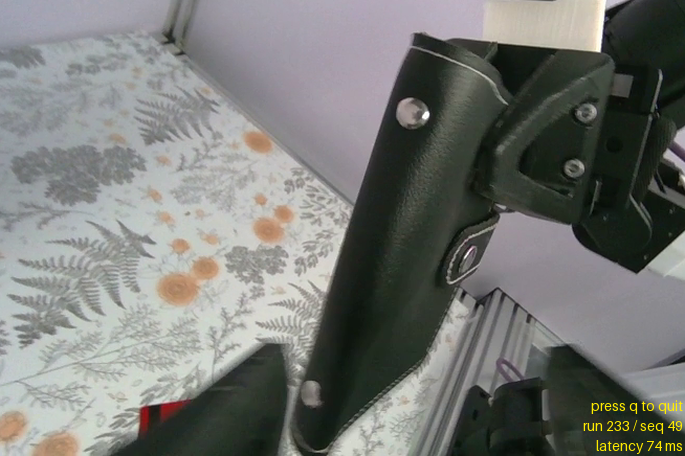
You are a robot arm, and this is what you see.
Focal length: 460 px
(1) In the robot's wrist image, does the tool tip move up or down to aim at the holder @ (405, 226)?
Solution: up
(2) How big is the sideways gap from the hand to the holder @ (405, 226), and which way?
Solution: 0.3 centimeters left
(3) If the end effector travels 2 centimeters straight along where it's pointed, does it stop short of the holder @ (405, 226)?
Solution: yes
